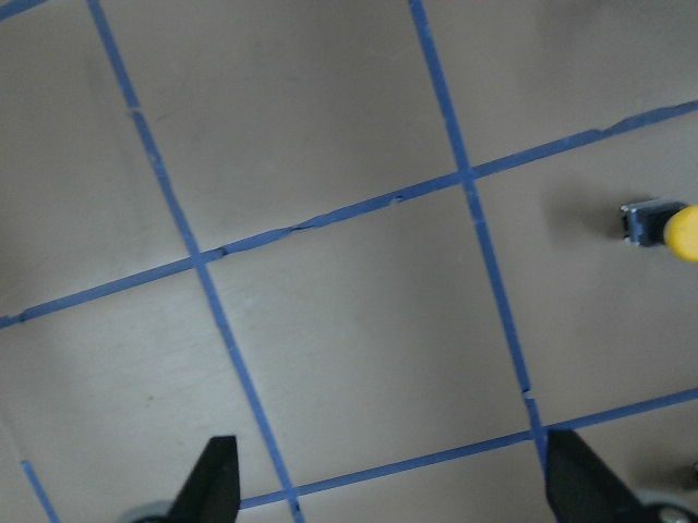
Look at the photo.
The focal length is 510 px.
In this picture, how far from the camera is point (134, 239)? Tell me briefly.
Looks like 44.0 cm.
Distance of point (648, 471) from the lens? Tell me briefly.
I'd estimate 45.5 cm.
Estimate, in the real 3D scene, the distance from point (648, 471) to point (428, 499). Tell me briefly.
About 20.0 cm.
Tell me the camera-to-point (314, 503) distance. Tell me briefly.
Maybe 48.7 cm.
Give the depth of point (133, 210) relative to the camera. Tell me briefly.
43.4 cm.
